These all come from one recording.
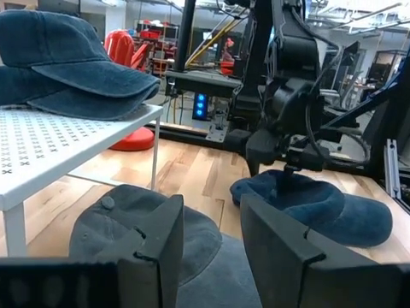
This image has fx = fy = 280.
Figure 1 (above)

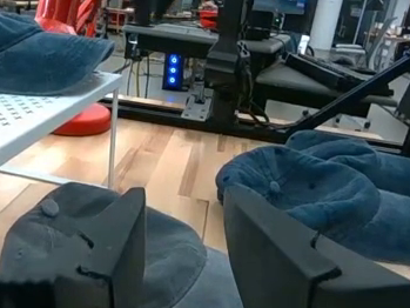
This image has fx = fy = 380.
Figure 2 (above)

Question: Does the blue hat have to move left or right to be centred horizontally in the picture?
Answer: left

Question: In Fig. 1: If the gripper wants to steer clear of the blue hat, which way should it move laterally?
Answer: right

